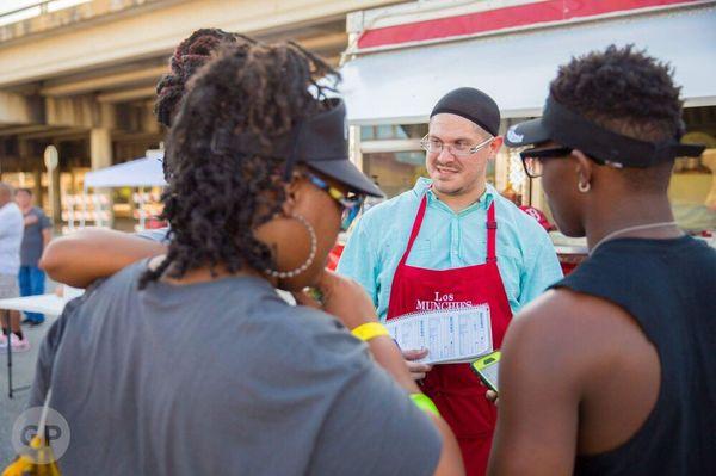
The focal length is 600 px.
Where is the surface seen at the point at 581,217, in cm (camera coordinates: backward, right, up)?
(-126, 47, 4)

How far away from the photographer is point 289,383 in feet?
2.88

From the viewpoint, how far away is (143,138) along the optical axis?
2620 cm

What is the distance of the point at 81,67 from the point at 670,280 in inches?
658

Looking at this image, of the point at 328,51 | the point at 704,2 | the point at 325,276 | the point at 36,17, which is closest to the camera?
the point at 325,276

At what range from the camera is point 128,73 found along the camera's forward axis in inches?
651

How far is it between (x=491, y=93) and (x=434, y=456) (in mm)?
5312

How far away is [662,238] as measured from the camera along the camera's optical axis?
1.19 meters

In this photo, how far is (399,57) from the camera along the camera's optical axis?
714cm

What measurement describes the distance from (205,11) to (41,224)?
5.61 m

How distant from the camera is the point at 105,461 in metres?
1.03

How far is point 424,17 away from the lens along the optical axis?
745cm

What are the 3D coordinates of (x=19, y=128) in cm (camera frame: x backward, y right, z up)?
(-2470, -1387, 450)

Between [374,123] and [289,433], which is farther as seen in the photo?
[374,123]

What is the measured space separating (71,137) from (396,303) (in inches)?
1142

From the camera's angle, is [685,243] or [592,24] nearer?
[685,243]

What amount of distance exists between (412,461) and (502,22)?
21.6ft

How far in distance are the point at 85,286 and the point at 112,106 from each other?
2161cm

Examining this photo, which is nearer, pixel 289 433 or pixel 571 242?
pixel 289 433

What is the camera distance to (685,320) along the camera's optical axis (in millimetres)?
1119

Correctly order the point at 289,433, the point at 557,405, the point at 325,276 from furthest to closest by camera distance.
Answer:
the point at 325,276
the point at 557,405
the point at 289,433

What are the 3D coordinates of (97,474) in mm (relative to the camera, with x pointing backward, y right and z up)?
(-1038, -449, -407)

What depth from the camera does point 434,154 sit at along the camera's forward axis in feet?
8.06
